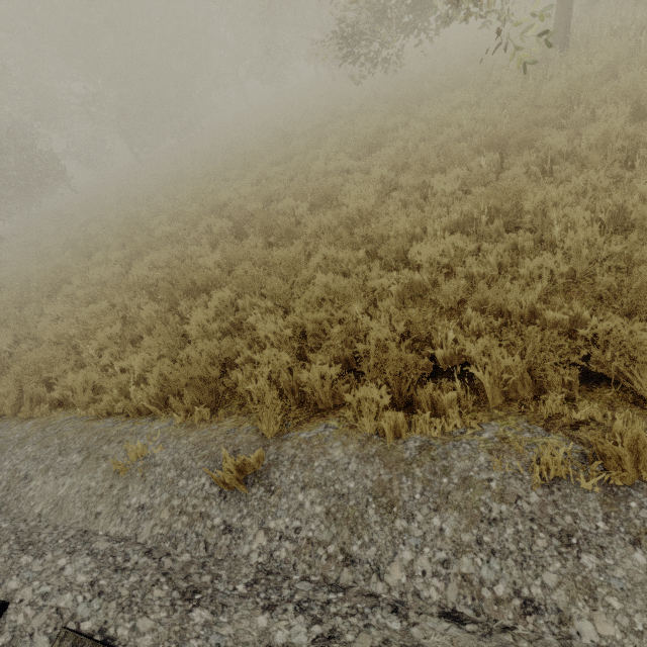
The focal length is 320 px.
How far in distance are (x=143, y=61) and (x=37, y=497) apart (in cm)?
3447

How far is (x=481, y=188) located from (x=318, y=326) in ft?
12.4

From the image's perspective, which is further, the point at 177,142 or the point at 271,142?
the point at 177,142

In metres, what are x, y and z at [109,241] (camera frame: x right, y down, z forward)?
(-7.98, -3.07, 12.07)

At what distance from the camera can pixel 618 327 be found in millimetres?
2770

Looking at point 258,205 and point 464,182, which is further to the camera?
point 258,205

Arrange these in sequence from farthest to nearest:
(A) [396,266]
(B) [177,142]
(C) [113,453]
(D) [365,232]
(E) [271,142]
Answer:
1. (B) [177,142]
2. (E) [271,142]
3. (D) [365,232]
4. (A) [396,266]
5. (C) [113,453]

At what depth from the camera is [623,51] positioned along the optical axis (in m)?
7.57

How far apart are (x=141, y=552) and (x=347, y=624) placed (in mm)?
1758

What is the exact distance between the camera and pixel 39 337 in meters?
7.18

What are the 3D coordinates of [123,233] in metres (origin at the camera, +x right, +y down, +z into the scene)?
(-6.84, -3.10, 11.09)

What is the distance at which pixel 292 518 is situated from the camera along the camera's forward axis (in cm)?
241

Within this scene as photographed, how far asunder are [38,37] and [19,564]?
34.5 metres

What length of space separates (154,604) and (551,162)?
786 centimetres

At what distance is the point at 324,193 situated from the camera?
24.5 feet

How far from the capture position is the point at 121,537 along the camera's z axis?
9.11ft

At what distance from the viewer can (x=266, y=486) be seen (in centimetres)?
267

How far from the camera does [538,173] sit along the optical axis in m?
5.52

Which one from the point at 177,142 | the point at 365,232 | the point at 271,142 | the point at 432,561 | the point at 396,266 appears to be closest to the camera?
the point at 432,561

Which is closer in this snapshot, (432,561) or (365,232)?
(432,561)

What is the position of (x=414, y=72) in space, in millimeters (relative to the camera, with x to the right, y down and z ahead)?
(4443, -12201, 15711)

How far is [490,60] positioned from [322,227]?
1031 centimetres

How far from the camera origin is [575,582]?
1.69 meters
